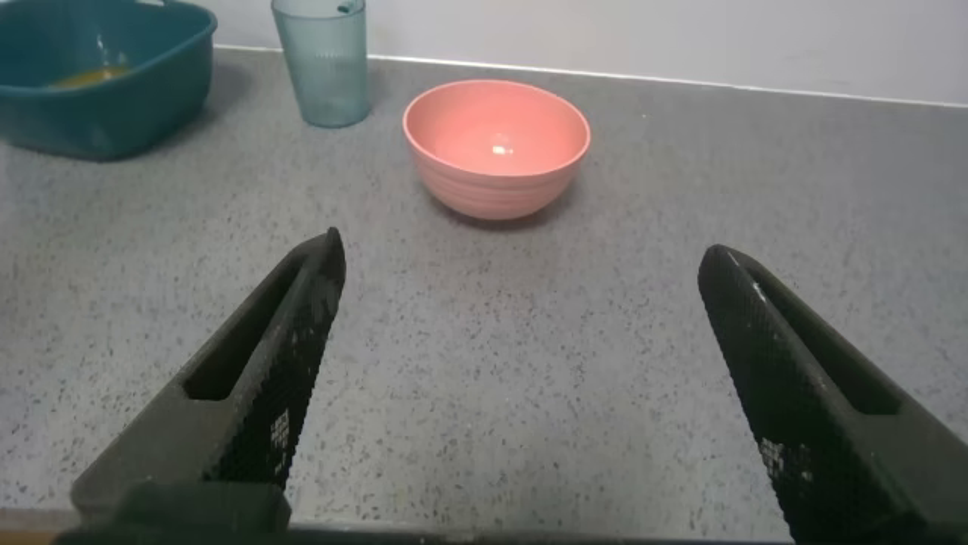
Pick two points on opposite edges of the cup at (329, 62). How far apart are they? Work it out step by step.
Actual span ≈ 7.3 cm
Opposite edges: (287, 65), (366, 61)
Span in pixels = sqrt((366 - 287)^2 + (65 - 61)^2) = 79 px
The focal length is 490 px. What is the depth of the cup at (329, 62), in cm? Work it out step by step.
Depth = focal length * actual span / span in pixels = 490 * 7.3 / 79 = 45.3 cm
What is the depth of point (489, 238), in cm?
39.9
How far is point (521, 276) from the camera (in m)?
0.370
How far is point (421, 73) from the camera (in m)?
0.610
